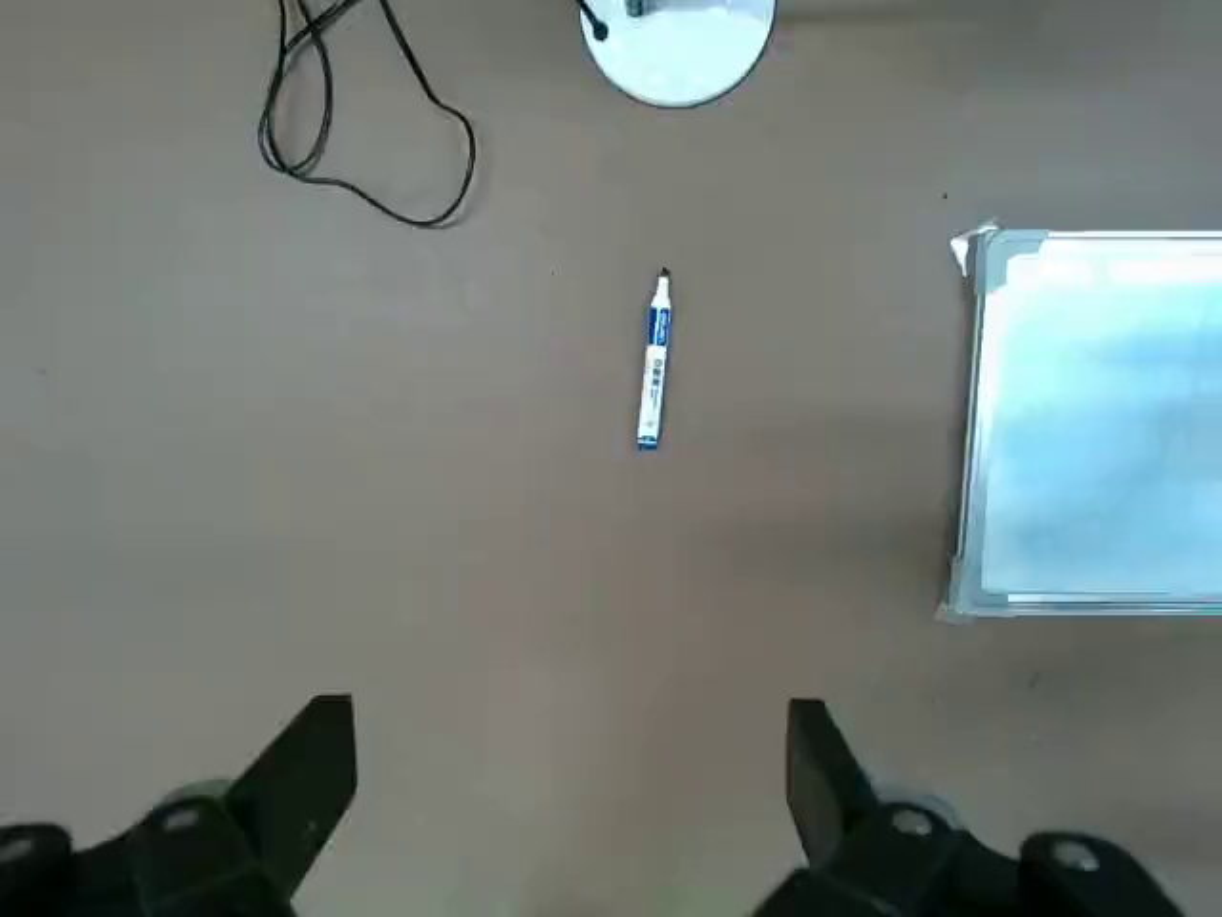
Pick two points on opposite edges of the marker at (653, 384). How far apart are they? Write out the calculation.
True size ≈ 13.8 cm
Opposite edges: (647, 450), (665, 269)
Size in the image = √((665 - 647)² + (450 - 269)²) = 182 px
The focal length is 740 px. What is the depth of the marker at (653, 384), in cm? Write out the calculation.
Distance from the camera = focal length · true size / size in the image = 740 · 13.8 / 182 = 56.1 cm
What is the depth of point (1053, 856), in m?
0.089
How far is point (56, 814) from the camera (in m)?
0.644
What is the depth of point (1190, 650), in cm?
59.6
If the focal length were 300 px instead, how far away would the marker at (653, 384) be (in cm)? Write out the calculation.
Distance from the camera = focal length · true size / size in the image = 300 · 13.8 / 182 = 22.7 cm
